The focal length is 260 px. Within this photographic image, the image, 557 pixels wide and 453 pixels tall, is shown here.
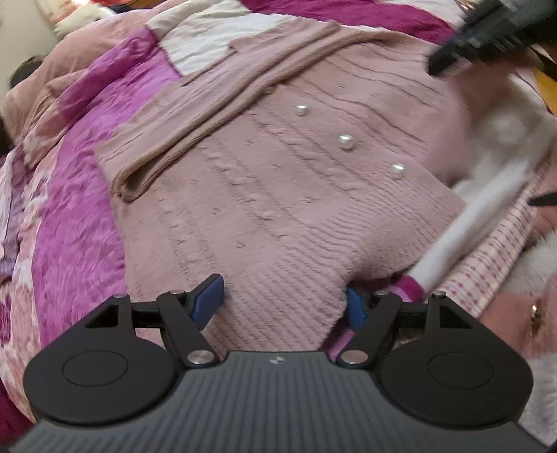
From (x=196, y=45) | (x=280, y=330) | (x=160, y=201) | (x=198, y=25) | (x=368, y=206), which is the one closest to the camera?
(x=280, y=330)

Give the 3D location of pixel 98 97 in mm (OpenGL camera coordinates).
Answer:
(-541, 363, -581)

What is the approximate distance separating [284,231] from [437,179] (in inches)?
5.04

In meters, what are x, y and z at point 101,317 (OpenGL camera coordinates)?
(-0.064, -0.036, -0.073)

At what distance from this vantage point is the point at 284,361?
0.06 m

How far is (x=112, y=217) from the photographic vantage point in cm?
26.9

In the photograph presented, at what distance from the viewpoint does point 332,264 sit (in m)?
0.14

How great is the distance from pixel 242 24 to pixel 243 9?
0.602ft

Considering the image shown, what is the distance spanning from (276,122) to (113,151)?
24.9 cm

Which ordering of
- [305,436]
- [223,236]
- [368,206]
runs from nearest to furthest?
1. [305,436]
2. [368,206]
3. [223,236]

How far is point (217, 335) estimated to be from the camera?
5.60 inches

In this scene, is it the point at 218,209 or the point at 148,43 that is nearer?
the point at 218,209

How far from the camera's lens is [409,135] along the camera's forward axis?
0.20 m

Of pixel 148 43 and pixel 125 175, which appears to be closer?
pixel 125 175

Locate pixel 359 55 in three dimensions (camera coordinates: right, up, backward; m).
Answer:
(0.110, 0.221, -0.290)

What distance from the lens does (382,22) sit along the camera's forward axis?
0.33 m

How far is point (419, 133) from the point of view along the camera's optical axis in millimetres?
201

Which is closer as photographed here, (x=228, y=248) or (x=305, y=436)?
(x=305, y=436)

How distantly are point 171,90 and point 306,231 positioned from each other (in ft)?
1.26

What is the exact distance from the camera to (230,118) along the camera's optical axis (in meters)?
0.29

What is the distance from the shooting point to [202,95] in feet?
1.03

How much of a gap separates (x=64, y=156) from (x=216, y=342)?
2.235 feet

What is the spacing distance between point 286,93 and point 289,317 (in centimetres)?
25.0
